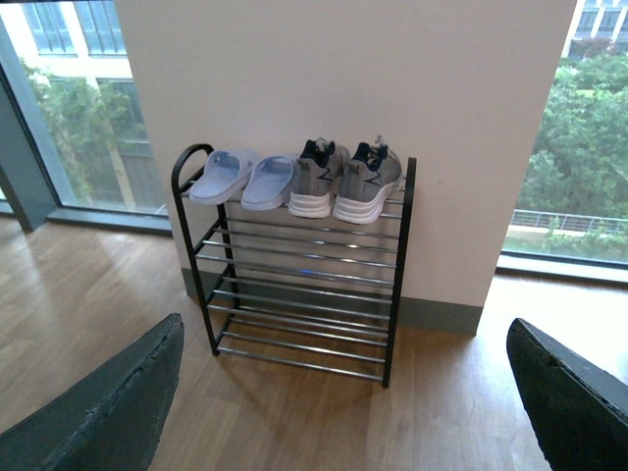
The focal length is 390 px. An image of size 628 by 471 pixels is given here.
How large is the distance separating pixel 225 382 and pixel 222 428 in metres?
0.13

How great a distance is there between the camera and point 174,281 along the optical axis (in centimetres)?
145.9

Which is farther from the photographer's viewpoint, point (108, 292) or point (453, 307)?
point (108, 292)

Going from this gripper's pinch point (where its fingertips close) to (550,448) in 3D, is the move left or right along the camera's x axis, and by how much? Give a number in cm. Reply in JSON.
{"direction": "right", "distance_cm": 4.3}

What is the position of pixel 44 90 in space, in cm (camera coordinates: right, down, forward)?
(-105.0, -58.2, 150.7)

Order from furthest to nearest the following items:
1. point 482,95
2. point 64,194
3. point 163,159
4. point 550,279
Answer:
point 64,194 > point 550,279 > point 163,159 > point 482,95

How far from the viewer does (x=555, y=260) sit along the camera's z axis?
52.59 inches

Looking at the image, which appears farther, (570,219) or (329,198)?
(570,219)

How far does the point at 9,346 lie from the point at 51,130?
2.965 ft

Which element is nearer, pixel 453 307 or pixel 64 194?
pixel 453 307

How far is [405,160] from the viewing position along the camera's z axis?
859 millimetres

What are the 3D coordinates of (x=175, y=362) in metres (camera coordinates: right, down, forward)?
(-0.033, 0.029, 0.093)

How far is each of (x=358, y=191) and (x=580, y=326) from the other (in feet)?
2.88

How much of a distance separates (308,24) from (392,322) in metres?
0.64

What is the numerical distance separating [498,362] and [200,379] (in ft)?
2.59

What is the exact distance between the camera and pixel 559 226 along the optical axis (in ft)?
4.20

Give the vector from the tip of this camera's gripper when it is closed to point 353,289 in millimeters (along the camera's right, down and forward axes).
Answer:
(104, 118, 1008)

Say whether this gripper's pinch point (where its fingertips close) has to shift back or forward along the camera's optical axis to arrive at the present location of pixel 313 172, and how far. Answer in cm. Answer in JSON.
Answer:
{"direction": "forward", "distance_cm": 61.5}

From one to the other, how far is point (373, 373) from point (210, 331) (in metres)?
0.46

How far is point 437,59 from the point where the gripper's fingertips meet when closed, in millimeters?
770

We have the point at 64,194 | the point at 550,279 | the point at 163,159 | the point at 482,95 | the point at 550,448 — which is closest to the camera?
the point at 550,448

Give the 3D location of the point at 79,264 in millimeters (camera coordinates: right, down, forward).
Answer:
(-937, 97, 1551)

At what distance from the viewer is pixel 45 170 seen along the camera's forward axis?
1722 millimetres

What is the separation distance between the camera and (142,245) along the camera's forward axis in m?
1.66

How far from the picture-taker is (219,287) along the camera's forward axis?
4.011 ft

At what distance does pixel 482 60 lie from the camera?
2.371 ft

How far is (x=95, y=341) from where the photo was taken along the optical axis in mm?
1204
